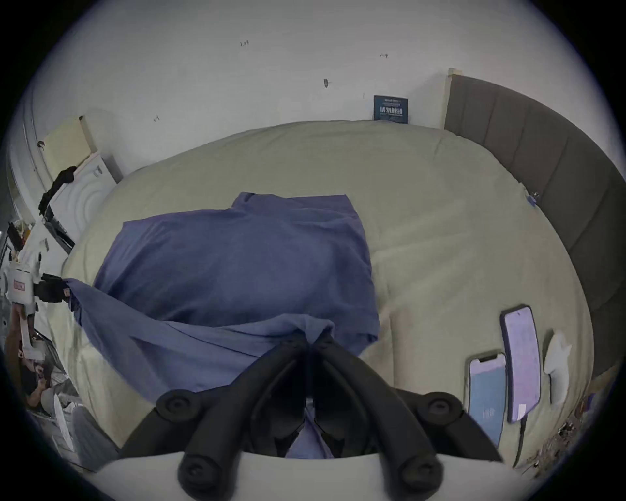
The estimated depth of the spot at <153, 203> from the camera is 16.2 inches.
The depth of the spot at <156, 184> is 20.4 inches.
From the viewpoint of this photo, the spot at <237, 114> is 28.0 inches away.
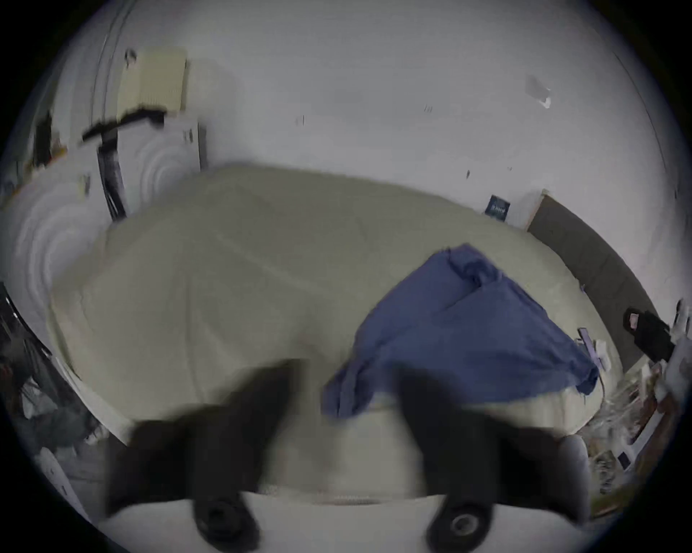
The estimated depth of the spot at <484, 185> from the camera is 38.5 inches.
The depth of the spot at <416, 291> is 13.2 inches.
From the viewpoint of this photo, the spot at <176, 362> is 7.0 inches away.
